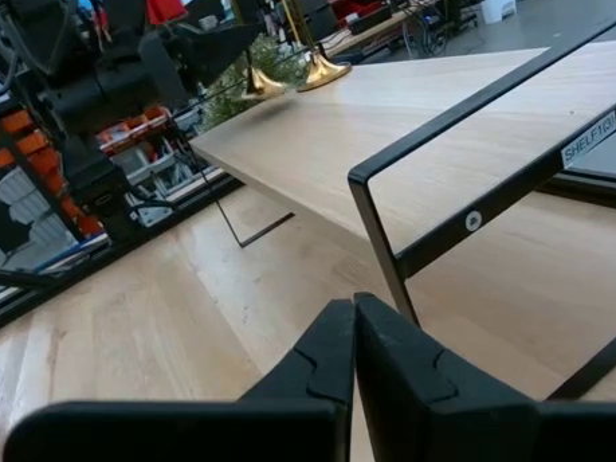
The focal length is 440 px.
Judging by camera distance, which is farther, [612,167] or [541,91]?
[612,167]

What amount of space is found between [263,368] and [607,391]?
23.1 cm

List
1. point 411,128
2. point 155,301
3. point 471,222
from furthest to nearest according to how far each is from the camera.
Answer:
point 155,301 > point 411,128 > point 471,222

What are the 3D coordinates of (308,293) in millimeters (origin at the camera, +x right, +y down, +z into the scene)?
(0, 59, 411)

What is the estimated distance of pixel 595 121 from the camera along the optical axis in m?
0.168

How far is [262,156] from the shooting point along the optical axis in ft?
1.032

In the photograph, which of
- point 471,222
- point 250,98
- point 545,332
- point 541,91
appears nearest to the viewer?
point 471,222

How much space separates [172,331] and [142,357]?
3.9 centimetres

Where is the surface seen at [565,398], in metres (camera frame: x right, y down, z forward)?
(0.138, 0.090, 0.229)

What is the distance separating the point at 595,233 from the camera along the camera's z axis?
12.87 inches

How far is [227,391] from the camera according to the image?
1.119ft

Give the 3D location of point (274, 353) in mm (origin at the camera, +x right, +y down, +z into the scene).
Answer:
(-28, 102, 356)

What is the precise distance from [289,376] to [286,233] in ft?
1.569

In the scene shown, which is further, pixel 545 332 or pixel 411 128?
pixel 545 332

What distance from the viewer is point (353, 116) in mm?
310

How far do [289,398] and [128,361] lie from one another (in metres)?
0.434

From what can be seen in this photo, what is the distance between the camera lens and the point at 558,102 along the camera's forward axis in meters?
0.192

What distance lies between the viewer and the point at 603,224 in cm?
33.0

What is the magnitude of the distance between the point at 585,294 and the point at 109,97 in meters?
0.417

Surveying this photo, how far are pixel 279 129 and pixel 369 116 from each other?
0.097m

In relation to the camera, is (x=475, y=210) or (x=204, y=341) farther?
(x=204, y=341)

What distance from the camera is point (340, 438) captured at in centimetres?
3.6

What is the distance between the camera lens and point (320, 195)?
0.690ft
